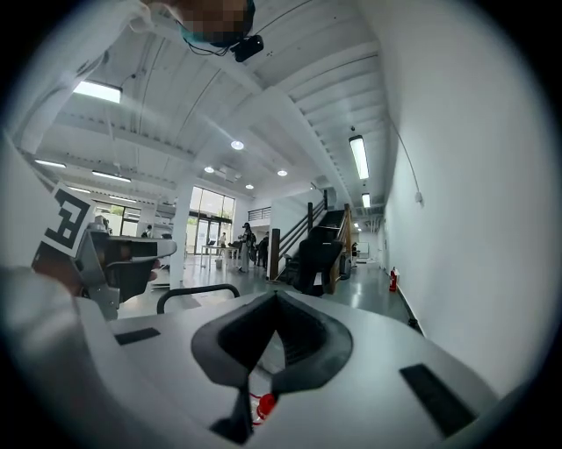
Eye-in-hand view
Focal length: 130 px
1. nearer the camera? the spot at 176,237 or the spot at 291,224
spot at 176,237
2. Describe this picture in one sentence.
A fisheye view over a gripper with dark jaws shows a large, bright indoor space with white walls, a staircase and people in the background.
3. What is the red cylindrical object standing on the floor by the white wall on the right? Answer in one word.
Extinguisher
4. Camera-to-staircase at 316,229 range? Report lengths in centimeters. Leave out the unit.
126
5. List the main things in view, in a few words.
Gripper, black-and-white marker, staircase, ceiling lights, windows, people, fire extinguisher
